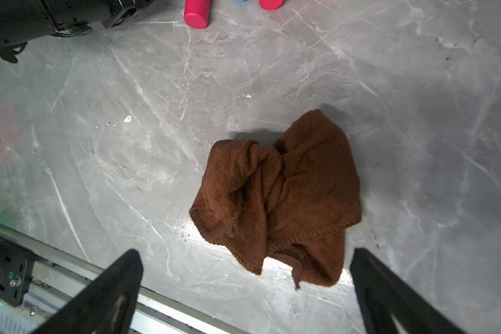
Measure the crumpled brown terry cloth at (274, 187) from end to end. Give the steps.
Real size: about 14.7 cm
Endpoints: (207, 162), (361, 220)
Apparent size = sqrt((361 - 207)^2 + (220 - 162)^2) = 165 px
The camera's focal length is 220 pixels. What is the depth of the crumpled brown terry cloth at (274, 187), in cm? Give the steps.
Depth = focal length * real size / apparent size = 220 * 14.7 / 165 = 19.6 cm
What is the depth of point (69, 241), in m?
0.32
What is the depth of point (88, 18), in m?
0.23
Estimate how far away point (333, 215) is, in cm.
19.9
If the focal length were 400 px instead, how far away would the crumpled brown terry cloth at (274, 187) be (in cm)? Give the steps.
Depth = focal length * real size / apparent size = 400 * 14.7 / 165 = 35.6 cm
